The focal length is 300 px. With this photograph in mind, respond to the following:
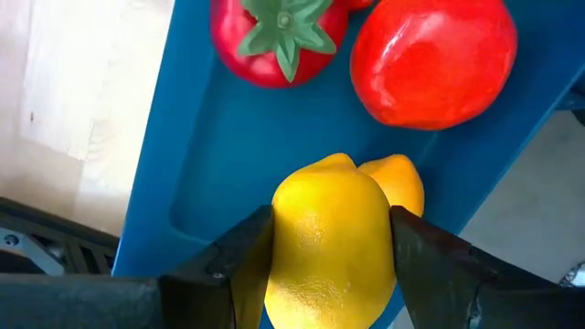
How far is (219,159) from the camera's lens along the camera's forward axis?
22.7 cm

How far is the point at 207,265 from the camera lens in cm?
6.3

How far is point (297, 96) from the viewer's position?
0.21 metres

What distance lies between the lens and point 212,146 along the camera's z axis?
22.2cm

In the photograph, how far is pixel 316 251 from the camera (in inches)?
3.44

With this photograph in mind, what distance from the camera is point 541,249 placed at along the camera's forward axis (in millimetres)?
289

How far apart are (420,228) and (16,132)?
0.28 meters

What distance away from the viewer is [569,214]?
27.3 cm

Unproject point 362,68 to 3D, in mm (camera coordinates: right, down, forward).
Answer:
(36, -53, 158)

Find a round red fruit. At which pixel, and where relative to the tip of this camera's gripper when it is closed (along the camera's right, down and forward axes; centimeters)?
(430, 59), offset (5.6, -7.2, 3.4)

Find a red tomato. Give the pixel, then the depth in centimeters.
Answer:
[278, 37], 13.4 centimeters

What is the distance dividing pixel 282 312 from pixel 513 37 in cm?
16.3

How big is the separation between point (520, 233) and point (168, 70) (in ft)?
1.08

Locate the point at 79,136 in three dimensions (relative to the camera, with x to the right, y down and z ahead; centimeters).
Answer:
(-15.9, -2.3, 21.6)

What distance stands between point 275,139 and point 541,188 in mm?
240

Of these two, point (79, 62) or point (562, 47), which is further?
point (79, 62)

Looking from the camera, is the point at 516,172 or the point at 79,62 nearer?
the point at 79,62

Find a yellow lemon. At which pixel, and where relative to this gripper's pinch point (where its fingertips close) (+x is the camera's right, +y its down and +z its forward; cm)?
(330, 247), offset (0.0, 0.4, -2.2)

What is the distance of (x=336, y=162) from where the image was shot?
0.11 m

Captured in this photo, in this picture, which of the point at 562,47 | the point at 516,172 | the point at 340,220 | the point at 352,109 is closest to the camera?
the point at 340,220
